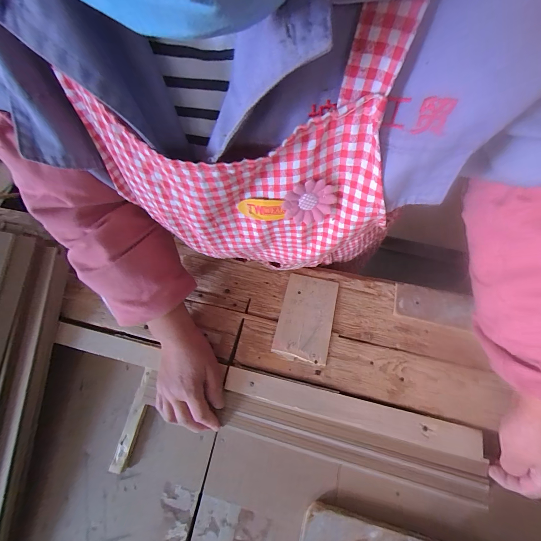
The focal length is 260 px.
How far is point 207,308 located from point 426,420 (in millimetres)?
343

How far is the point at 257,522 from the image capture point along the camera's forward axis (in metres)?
0.356

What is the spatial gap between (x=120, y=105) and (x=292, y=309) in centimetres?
33.2

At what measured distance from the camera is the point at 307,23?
0.105 m

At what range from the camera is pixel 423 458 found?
1.117 feet

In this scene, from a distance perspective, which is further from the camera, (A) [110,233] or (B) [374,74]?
(A) [110,233]

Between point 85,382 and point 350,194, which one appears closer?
point 350,194

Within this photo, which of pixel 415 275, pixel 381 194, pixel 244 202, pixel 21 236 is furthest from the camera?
pixel 415 275

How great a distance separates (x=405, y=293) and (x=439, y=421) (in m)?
0.173

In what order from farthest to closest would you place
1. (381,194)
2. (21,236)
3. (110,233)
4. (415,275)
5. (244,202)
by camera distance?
(415,275) > (21,236) > (110,233) > (244,202) > (381,194)

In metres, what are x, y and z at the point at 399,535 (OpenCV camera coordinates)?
(0.160, 0.329, 0.328)

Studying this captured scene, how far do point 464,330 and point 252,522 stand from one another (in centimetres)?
39.9

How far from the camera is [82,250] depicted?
0.959 feet

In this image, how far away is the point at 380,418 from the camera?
1.159 ft

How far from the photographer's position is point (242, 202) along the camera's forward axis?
0.209 metres

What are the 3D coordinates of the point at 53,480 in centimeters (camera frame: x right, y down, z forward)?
(-31.9, 30.8, 38.7)

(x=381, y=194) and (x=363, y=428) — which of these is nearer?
(x=381, y=194)

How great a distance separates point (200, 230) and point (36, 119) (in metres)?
0.137

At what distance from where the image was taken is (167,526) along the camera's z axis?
364 millimetres

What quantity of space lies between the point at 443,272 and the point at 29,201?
113.6cm

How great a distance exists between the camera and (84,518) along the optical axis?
37.0 cm

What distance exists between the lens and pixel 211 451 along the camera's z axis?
1.268 feet

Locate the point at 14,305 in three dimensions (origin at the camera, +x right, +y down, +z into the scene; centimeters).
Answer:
(-36.6, 5.1, 37.8)
